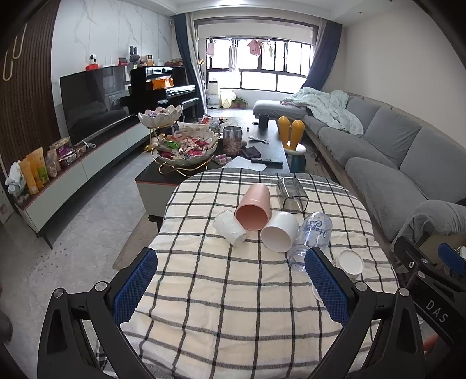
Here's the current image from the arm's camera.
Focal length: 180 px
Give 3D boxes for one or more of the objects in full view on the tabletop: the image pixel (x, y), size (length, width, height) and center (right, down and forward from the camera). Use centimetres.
- white paper cup: [226, 224], [6.5, 3.9, 4.7], [-0.6, 8.5, 36.2] cm

